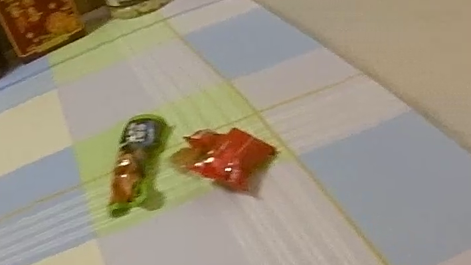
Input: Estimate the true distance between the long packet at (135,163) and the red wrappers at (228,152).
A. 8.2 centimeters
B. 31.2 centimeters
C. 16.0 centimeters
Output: A.
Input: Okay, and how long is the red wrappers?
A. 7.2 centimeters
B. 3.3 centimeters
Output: A.
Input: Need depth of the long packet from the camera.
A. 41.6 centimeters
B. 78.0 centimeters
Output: A.
